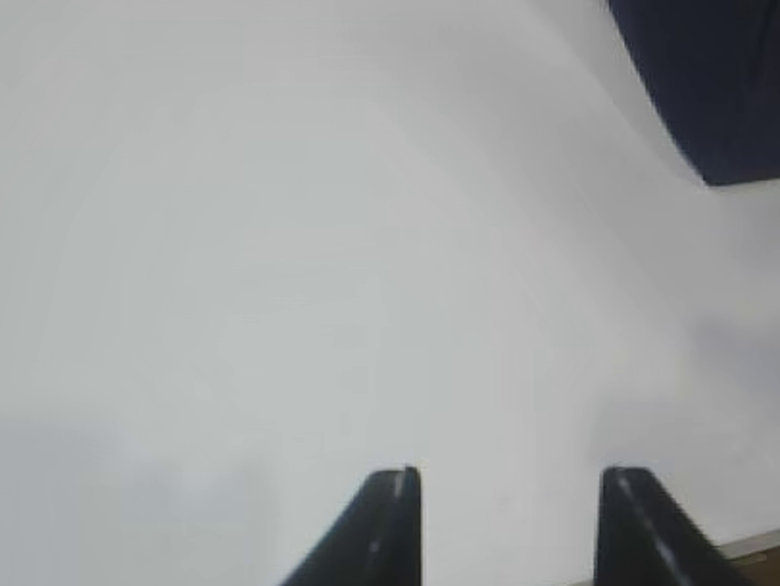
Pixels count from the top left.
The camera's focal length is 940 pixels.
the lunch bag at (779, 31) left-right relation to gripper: right
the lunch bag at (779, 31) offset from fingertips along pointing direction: 0.291 m
